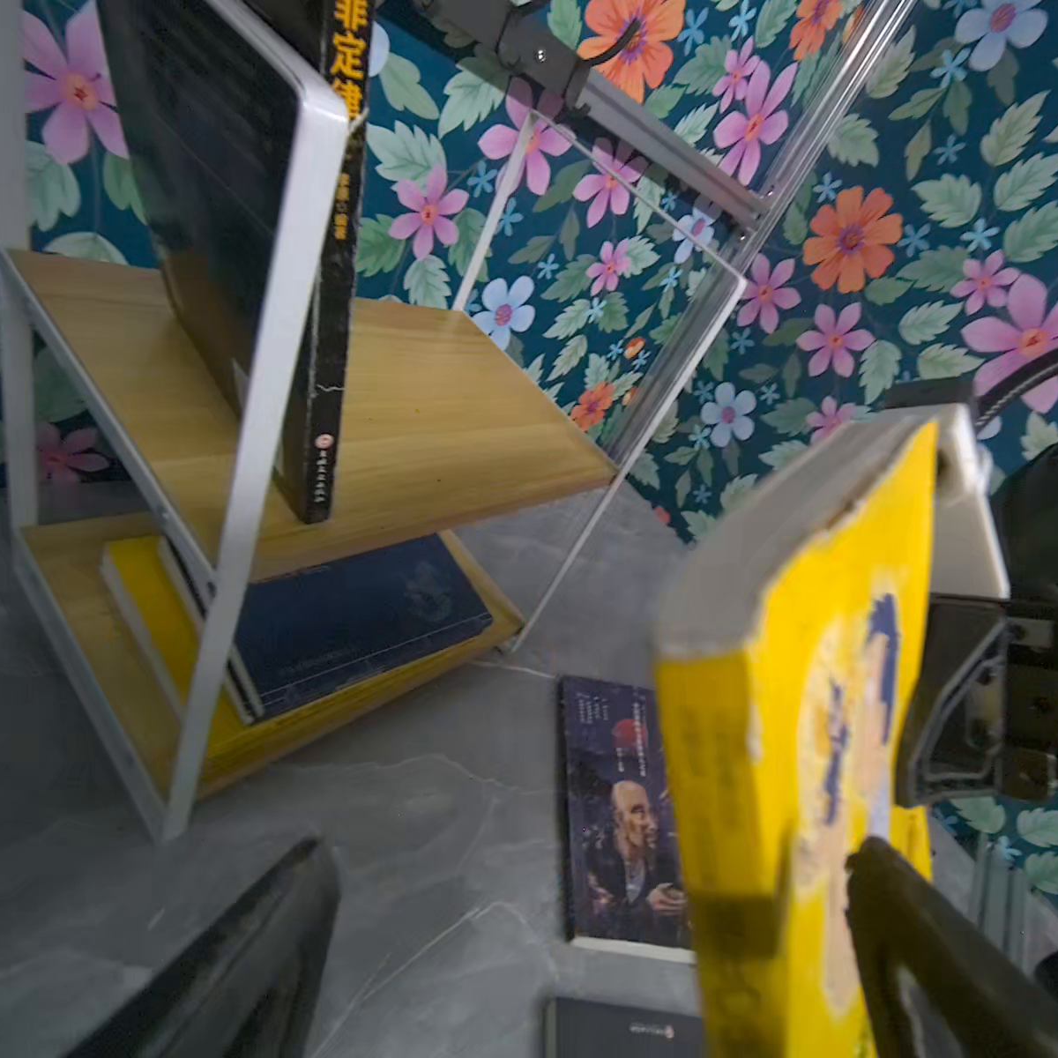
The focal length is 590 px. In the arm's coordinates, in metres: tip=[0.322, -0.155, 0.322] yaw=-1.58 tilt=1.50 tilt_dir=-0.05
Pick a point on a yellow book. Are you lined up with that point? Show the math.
Yellow book: pixel (799, 784)
Going straight down, the gripper lands at: (591, 877)
Error right in the picture: about 0.018 m
Error up in the picture: about 0.000 m
Picture right, in the arm's axes = (cos(yaw), sin(yaw)) = (cos(-1.58), sin(-1.58)) = (-0.009, -1.000)
Picture up, in the arm's axes = (-sin(yaw), cos(yaw)) = (1.000, -0.009)
Move = error right * picture right + error up * picture up = 0.018 * (-0.009, -1.000) + 0.000 * (1.000, -0.009) = (0.000, -0.018) m
New position = tip + move = (0.322, -0.155) + (0.000, -0.018) = (0.322, -0.173) m
Length of the move = sqrt(0.000^2 + (-0.018)^2) = 0.018 m
Lined up (within 0.02 m)? 0.018 < 0.02, so yes
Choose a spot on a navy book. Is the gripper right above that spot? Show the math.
Navy book: pixel (628, 909)
Going straight down, the gripper lands at: (591, 877)
Error right in the picture: about 0.185 m
Error up in the picture: about 0.177 m, after correcting for the viewing angle (in raw pixels, the point is below the landing spot)
Picture right, in the arm's axes = (cos(yaw), sin(yaw)) = (cos(-1.58), sin(-1.58)) = (-0.009, -1.000)
Picture up, in the arm's axes = (-sin(yaw), cos(yaw)) = (1.000, -0.009)
Move = error right * picture right + error up * picture up = 0.185 * (-0.009, -1.000) + 0.177 * (1.000, -0.009) = (0.175, -0.187) m
New position = tip + move = (0.322, -0.155) + (0.175, -0.187) = (0.497, -0.342) m
Length of the move = sqrt(0.175^2 + (-0.187)^2) = 0.256 m
Lined up (within 0.02 m)? 0.256 >= 0.02, so no
